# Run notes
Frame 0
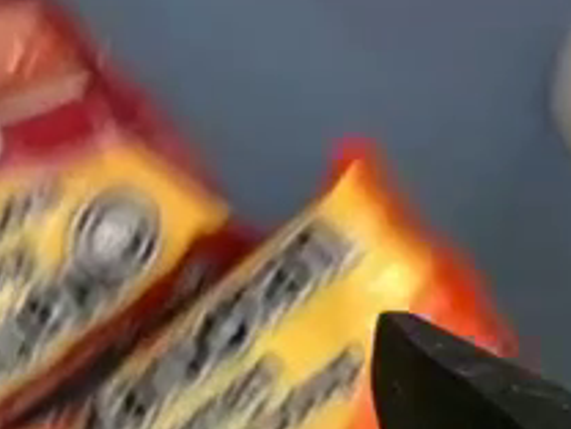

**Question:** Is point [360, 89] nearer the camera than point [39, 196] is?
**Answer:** no

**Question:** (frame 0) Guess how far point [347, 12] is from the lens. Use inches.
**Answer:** about 10.5 inches

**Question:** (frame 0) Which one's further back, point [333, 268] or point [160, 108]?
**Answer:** point [160, 108]

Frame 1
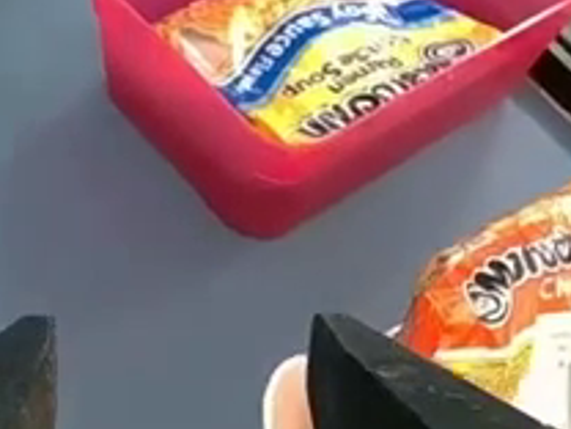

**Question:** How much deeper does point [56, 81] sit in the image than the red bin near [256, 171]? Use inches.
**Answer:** about 2.5 inches

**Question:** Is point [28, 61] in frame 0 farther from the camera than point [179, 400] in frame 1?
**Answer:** no

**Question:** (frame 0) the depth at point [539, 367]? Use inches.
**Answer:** about 9.8 inches

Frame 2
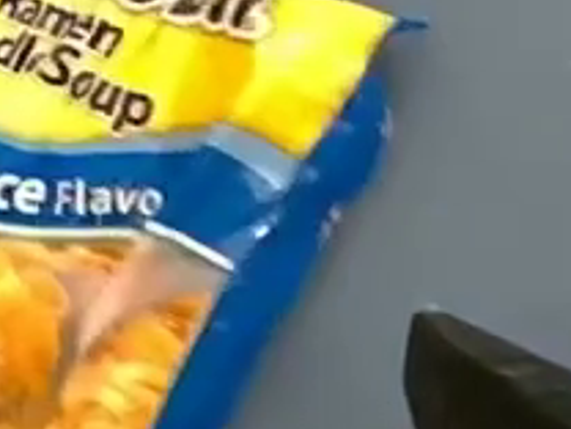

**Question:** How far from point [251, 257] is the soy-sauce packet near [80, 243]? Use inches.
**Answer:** about 1.2 inches

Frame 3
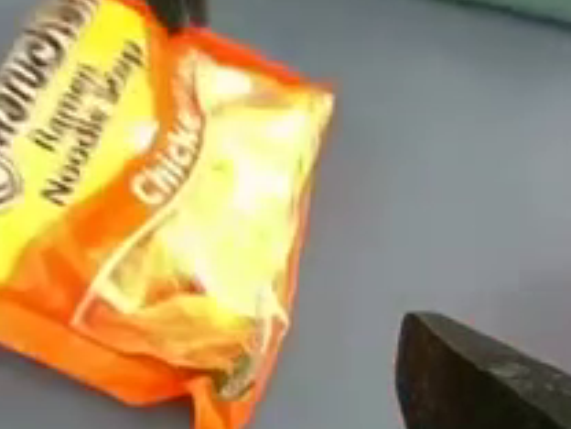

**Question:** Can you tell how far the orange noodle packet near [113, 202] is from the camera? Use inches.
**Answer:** about 9.7 inches

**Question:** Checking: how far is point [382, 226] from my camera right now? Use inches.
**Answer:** about 13.3 inches

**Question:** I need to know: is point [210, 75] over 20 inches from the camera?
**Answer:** no

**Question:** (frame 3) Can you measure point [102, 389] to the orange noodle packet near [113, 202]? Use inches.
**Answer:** about 2.2 inches

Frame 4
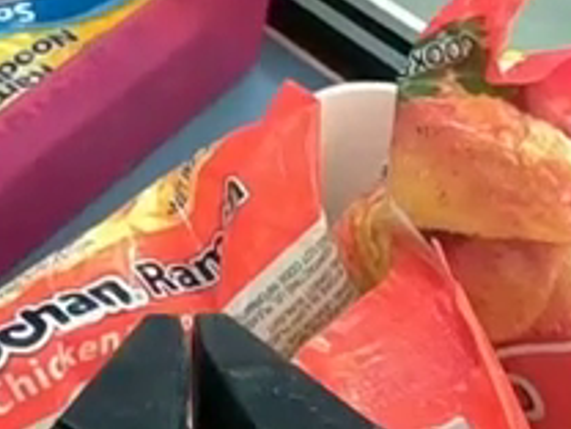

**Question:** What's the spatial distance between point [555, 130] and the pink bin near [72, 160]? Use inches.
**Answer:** about 6.2 inches

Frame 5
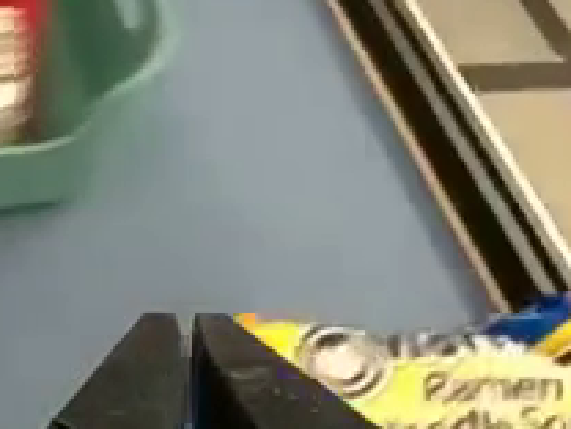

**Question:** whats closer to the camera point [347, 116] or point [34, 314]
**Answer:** point [34, 314]

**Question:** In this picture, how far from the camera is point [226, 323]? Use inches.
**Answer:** about 4.1 inches

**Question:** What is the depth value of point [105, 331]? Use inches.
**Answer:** about 12.0 inches

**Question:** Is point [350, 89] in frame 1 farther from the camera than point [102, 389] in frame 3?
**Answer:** yes

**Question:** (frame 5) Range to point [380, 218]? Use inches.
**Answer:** about 14.7 inches

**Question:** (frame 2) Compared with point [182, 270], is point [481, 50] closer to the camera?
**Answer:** no

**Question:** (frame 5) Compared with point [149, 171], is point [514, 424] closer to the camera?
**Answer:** yes

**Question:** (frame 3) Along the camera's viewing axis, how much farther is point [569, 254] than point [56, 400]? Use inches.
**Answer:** about 4.2 inches

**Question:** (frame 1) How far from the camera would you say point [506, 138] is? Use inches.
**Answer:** about 16.6 inches

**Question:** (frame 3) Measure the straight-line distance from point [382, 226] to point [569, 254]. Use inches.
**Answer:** about 2.9 inches

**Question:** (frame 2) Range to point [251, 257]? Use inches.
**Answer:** about 5.8 inches

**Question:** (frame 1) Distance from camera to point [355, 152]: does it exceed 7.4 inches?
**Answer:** yes

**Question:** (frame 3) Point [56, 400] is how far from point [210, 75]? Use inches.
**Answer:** about 4.2 inches

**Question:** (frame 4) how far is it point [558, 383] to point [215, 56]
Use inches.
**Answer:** about 7.1 inches

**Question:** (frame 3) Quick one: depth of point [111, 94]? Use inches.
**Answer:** about 10.1 inches

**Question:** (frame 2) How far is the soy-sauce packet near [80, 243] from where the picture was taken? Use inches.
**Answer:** about 6.0 inches

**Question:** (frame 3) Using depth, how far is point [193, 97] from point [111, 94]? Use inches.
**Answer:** about 1.0 inches

